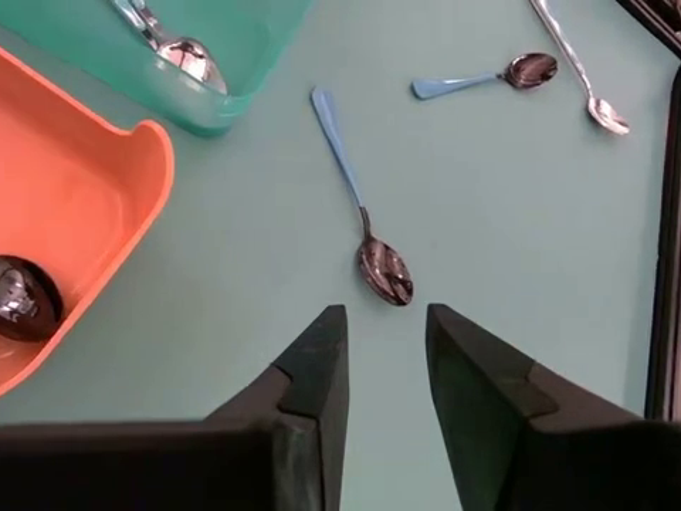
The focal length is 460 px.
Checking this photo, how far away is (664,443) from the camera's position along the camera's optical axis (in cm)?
3.8

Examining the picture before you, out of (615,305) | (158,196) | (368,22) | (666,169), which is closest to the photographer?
(158,196)

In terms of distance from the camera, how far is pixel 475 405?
0.08 metres

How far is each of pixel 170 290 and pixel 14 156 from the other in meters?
0.11

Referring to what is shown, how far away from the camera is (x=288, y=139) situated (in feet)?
1.06

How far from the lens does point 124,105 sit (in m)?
0.28

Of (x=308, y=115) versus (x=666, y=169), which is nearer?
(x=308, y=115)

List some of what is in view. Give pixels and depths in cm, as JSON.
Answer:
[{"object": "dark spoon", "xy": [366, 213], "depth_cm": 33.4}]

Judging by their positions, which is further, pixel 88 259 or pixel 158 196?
pixel 88 259

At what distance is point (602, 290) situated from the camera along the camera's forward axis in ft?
1.41

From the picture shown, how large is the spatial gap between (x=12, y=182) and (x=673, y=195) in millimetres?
597

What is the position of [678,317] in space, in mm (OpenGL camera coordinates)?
(332, -61, -454)

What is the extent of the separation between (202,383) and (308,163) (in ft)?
0.53

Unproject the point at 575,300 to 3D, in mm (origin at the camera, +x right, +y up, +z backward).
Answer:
(208, -40, -410)

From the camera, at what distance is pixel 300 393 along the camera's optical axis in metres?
0.07

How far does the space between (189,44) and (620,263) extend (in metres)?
0.42

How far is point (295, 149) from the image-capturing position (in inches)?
12.75

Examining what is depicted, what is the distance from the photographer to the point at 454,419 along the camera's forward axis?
86 millimetres
